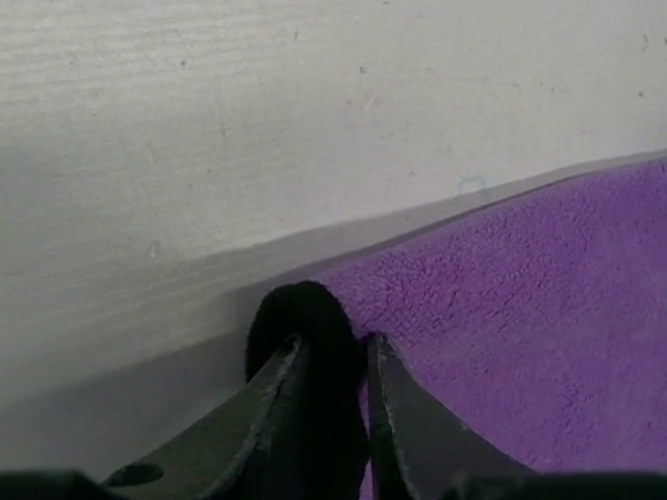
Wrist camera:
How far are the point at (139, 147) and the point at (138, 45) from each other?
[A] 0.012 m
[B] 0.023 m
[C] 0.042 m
[B] 0.023 m
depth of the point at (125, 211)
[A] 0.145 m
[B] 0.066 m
[A] 0.145 m
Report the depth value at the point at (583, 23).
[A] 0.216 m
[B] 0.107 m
[A] 0.216 m
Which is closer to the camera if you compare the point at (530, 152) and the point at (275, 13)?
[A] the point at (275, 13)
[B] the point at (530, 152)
[A] the point at (275, 13)
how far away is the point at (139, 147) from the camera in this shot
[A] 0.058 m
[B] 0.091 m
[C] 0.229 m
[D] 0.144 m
[D] 0.144 m
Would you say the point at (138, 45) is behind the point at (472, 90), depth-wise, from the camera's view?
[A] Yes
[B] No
[B] No
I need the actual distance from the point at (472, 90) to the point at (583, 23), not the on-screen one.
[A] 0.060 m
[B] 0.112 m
[A] 0.060 m
